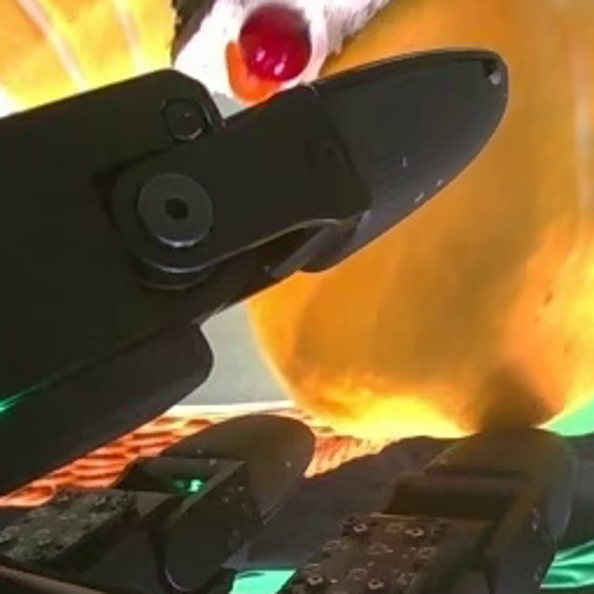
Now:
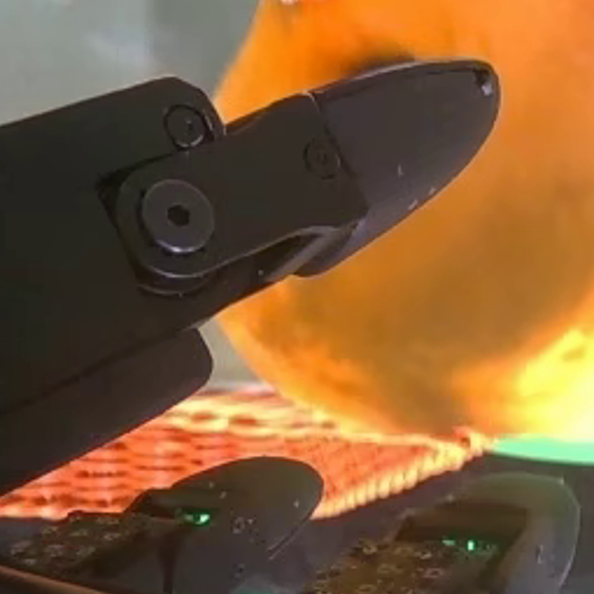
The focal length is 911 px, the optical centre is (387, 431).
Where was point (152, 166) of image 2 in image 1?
on the gripper
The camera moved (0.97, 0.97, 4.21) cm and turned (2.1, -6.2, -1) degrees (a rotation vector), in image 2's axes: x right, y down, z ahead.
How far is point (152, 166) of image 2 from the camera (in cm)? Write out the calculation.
Same point in image 1: it moves with the camera, so can't triangulate
Depth by eye ≈ 7.9 cm
